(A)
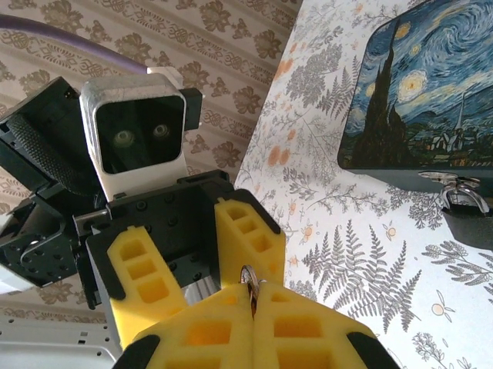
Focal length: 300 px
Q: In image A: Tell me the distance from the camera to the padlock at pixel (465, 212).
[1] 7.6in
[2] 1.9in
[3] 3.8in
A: 1
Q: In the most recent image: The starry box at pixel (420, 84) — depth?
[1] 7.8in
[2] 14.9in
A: 1
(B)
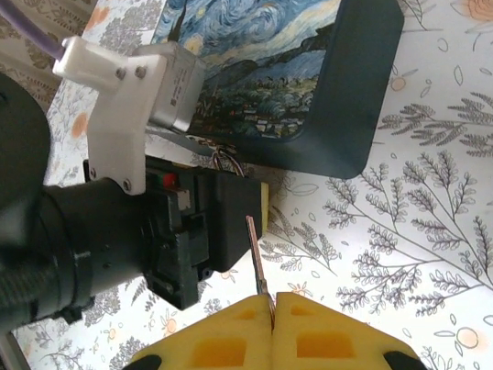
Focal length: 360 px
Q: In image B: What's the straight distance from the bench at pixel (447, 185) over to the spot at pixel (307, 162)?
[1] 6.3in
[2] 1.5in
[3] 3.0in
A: 3
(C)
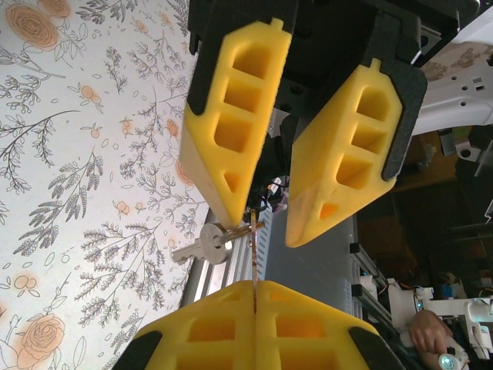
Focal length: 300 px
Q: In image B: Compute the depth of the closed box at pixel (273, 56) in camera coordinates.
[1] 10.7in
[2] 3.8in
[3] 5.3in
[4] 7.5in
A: 4
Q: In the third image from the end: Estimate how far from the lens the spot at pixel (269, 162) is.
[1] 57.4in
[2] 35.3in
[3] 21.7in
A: 3
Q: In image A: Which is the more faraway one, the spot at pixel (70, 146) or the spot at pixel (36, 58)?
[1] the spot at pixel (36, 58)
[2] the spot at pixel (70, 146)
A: 1
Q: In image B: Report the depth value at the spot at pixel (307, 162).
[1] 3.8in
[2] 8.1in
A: 2
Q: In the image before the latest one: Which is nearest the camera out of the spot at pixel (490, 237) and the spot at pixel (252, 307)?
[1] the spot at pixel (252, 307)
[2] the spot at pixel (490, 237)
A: 1
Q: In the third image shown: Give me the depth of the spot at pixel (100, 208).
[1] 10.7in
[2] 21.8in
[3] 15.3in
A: 1
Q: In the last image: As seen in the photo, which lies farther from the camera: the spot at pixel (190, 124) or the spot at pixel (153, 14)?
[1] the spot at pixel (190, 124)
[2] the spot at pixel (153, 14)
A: 2
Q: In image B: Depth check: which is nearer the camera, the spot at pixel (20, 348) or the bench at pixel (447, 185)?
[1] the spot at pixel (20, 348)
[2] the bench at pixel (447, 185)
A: 2
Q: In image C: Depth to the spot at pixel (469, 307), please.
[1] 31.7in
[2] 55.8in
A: 1
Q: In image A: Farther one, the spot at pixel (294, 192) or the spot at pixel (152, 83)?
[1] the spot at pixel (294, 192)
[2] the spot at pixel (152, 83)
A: 1
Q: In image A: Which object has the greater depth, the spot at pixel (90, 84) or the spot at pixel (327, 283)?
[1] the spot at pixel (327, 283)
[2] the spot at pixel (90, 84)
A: 1
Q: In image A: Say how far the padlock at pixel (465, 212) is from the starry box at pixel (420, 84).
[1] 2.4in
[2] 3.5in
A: 2
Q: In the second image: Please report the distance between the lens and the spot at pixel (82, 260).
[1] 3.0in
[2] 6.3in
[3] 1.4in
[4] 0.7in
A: 2
